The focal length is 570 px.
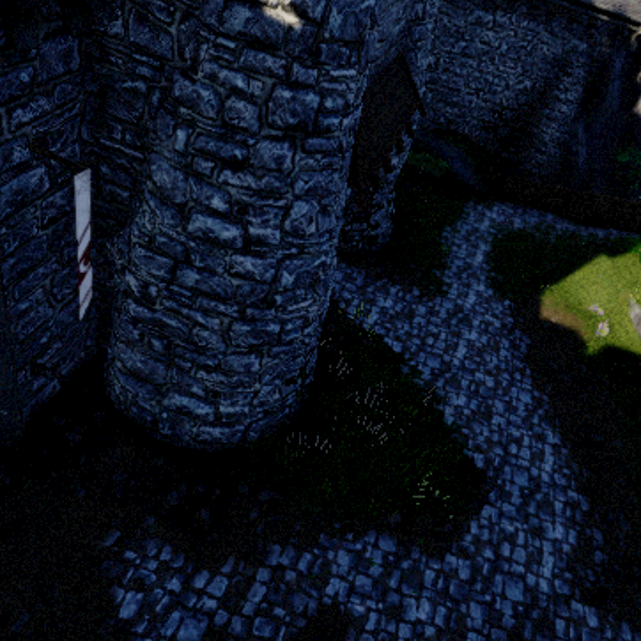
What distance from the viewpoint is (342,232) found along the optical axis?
711 inches

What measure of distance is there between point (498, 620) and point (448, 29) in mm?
20821

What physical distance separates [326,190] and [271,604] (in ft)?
23.8

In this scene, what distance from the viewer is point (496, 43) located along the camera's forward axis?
2255cm

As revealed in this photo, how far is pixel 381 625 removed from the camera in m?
10.4

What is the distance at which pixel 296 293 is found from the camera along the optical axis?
1031 cm

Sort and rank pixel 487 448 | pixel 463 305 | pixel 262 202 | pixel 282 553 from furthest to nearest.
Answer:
pixel 463 305 → pixel 487 448 → pixel 282 553 → pixel 262 202

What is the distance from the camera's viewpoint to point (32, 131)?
8.59 m

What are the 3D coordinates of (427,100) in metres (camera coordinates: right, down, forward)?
(4.76, -9.63, 23.94)

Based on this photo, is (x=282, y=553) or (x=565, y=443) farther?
(x=565, y=443)

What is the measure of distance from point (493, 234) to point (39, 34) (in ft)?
57.2

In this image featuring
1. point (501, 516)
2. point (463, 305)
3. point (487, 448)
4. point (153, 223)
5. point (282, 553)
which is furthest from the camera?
point (463, 305)

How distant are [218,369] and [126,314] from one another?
2001 mm

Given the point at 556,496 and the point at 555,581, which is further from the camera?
the point at 556,496

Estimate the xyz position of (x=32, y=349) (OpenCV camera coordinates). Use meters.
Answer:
(-5.04, 0.49, 11.04)

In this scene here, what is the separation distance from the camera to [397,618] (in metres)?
10.5

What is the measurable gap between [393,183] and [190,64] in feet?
35.9

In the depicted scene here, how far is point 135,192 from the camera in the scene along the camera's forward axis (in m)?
10.4

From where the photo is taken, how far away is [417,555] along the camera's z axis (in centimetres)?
1151

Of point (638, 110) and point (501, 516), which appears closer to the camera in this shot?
point (501, 516)

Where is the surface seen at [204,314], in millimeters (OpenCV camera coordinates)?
(-1965, -131, 10439)

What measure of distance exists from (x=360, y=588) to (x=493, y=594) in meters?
2.77

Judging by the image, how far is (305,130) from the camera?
8.54 metres
